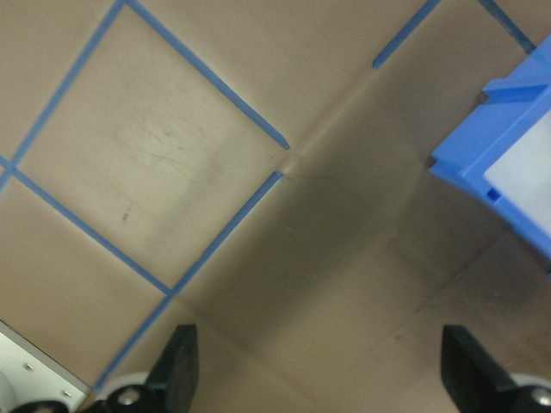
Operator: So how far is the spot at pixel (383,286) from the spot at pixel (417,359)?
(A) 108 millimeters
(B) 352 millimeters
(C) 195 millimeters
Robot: A
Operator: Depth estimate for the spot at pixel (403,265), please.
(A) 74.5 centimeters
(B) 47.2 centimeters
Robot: B
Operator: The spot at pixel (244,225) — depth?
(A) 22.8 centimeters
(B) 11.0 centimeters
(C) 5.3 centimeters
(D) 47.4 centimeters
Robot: D
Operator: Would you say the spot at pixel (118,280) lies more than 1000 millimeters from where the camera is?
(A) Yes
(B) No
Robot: B
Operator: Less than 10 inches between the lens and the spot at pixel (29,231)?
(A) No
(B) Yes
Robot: A
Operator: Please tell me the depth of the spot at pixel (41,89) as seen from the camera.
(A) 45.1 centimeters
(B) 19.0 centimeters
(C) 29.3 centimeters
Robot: A
